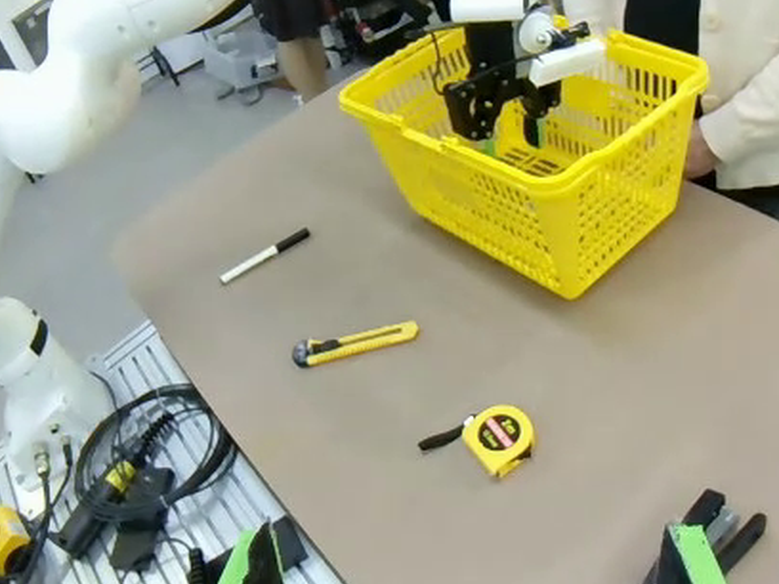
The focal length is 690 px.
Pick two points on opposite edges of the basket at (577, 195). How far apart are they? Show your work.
Actual size ≈ 38.5 cm
Edge pixels: (340, 104), (679, 188)
Size in pixels = √((679 − 340)² + (188 − 104)²) = 349 px
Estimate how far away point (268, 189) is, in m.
1.02
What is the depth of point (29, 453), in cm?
87.1
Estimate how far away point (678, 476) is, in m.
0.56
